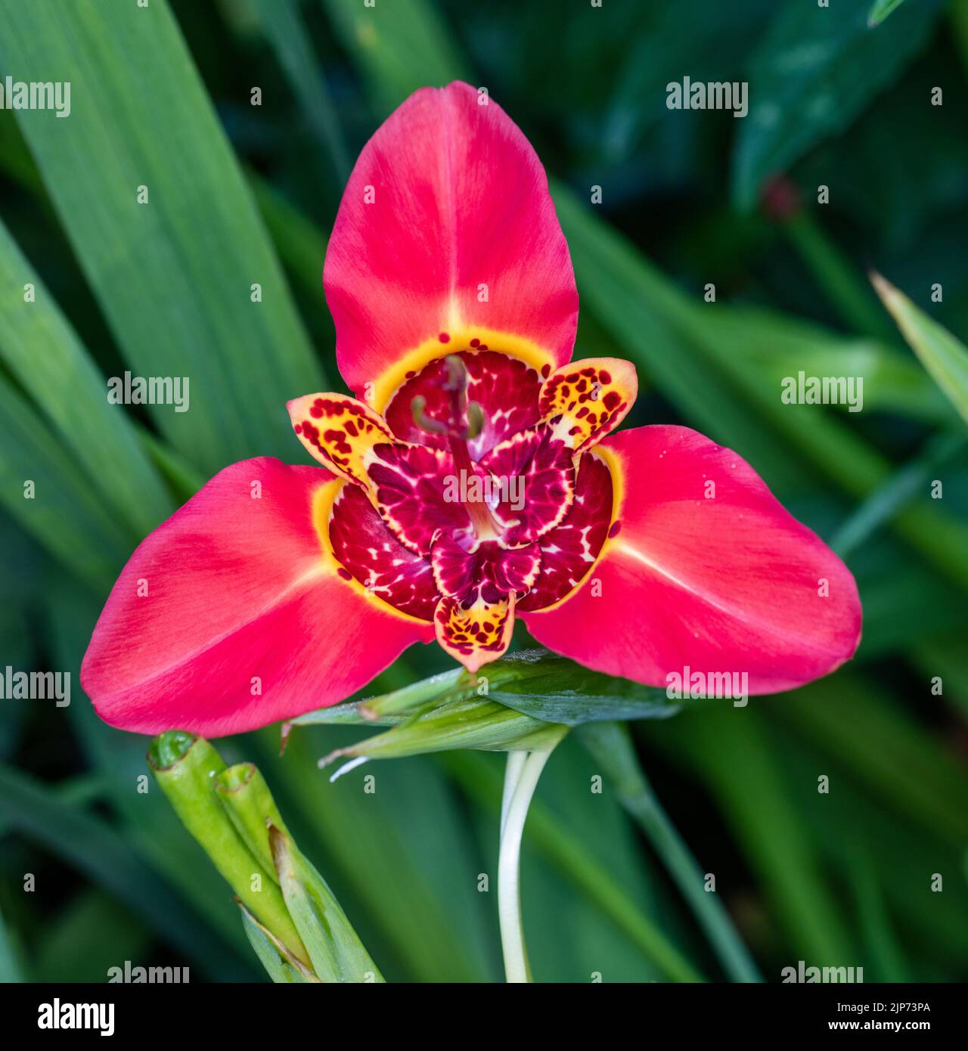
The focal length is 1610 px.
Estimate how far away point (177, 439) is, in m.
0.312
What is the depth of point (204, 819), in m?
0.240
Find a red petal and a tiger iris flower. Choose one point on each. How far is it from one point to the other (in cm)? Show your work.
Red petal: at (239, 613), depth ≈ 26.0 cm
Tiger iris flower: at (460, 482), depth ≈ 28.0 cm
Gap across the image ≈ 4.2 cm
Depth gap = 28.0 - 26.0 = 2.0 cm
Straight-line distance = √(gap across the image² + depth gap²) = √(4.2² + 2.0²) = 4.7 cm
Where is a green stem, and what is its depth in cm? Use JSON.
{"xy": [666, 844], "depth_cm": 28.6}
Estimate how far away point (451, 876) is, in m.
0.345
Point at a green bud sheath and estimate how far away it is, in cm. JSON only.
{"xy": [216, 829], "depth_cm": 24.1}
